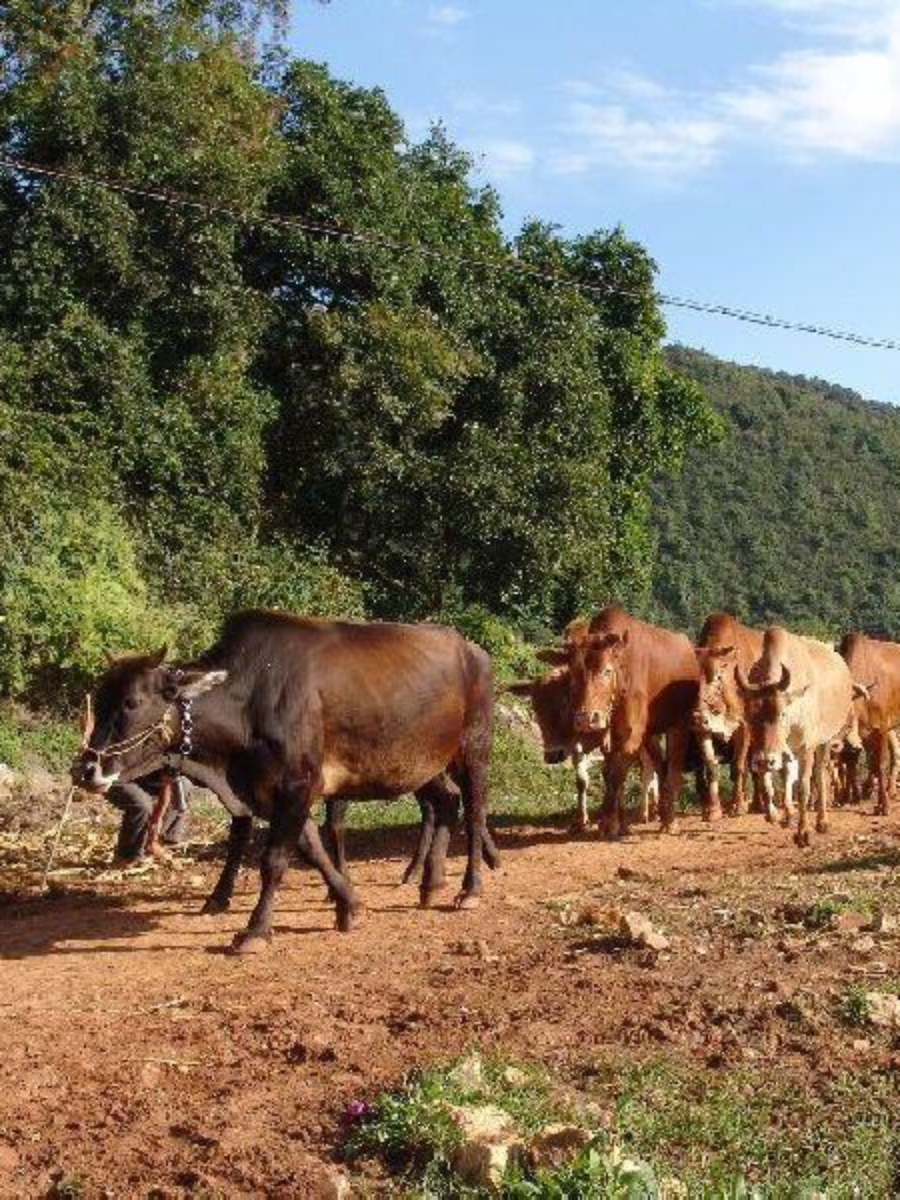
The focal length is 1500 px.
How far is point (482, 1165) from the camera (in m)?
5.828
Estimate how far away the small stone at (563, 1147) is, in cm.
582.8
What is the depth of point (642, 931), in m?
9.070
